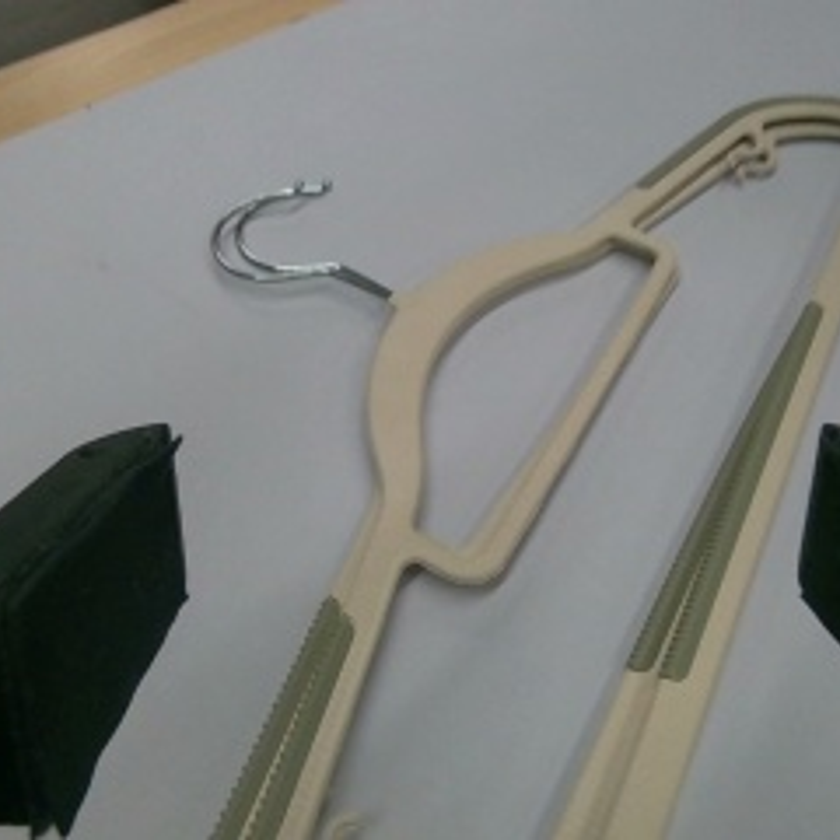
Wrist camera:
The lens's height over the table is 188mm.
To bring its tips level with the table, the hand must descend 92mm.
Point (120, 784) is 0mm above the table.
